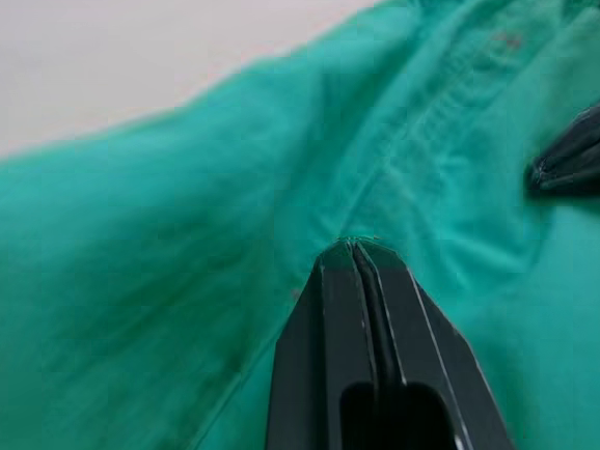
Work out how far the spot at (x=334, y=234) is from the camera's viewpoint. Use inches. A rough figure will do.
4 in
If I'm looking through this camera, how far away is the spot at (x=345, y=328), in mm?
63 mm
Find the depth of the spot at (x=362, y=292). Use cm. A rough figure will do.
7 cm
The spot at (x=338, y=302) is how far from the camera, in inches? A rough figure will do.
3 in
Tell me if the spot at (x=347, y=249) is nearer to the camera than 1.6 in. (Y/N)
N
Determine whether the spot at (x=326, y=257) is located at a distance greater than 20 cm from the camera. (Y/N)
N
